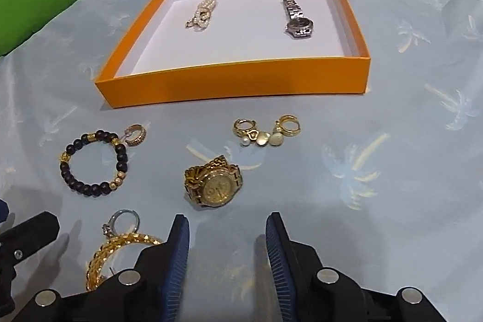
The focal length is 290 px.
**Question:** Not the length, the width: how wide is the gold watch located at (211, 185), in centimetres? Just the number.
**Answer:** 3.1

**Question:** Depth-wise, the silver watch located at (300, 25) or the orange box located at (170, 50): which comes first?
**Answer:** silver watch

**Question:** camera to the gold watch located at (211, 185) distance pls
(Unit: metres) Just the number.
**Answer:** 0.151

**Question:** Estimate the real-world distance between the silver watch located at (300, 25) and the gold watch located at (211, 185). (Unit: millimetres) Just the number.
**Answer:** 170

